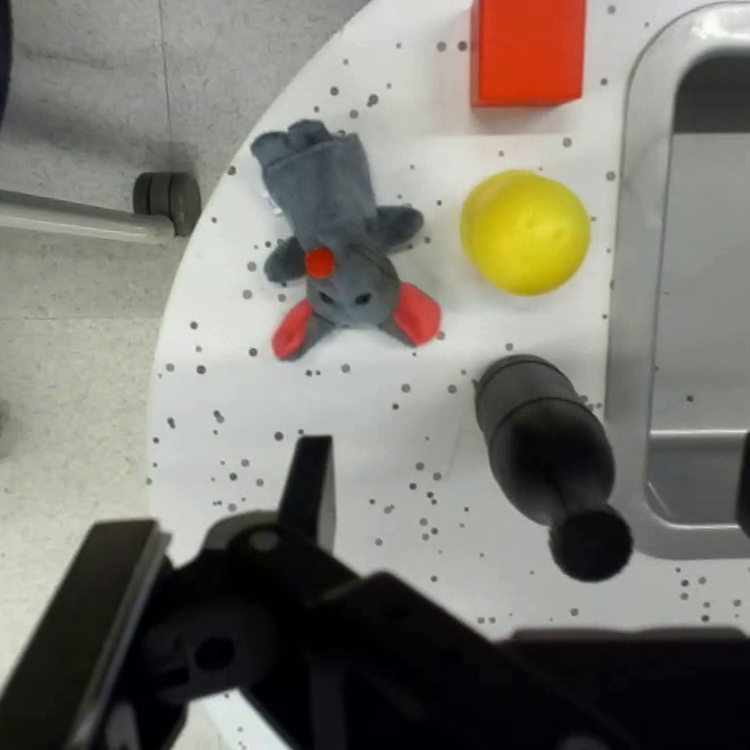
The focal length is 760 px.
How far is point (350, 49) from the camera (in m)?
0.231
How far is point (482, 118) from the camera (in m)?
0.237
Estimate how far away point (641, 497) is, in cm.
26.5
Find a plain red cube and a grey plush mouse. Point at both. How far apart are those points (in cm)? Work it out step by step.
Plain red cube: pixel (525, 29), depth ~ 20.3 cm
Grey plush mouse: pixel (350, 230), depth ~ 21.5 cm
Offset in the image plane ~ 7.0 cm
Depth offset = 21.5 - 20.3 = 1.2 cm
Distance = sqrt(offset in the image plane**2 + depth offset**2) = sqrt(7.0**2 + 1.2**2) = 7.1 cm
